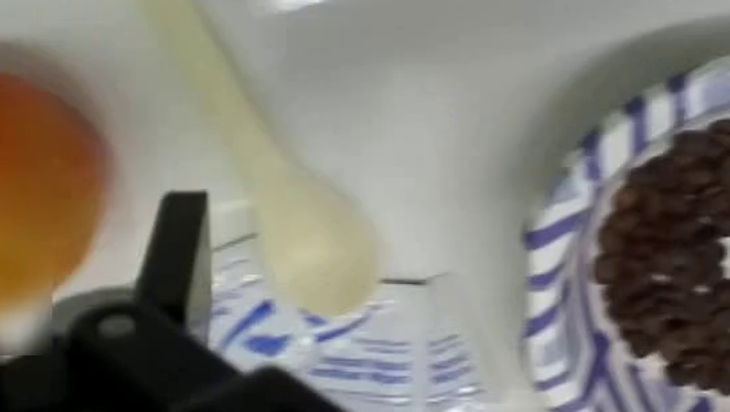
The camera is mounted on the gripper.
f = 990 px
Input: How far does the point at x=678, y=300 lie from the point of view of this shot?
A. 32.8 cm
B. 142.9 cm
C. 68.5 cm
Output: A
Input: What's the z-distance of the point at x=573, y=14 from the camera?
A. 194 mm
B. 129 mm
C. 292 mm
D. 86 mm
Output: C
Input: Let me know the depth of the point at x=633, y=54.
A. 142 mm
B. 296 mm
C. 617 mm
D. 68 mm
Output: B
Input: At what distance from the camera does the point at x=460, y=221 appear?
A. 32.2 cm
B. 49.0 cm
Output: A
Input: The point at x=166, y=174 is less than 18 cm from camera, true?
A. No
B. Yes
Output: A
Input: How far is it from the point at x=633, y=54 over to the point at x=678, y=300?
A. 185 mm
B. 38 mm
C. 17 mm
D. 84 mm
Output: D
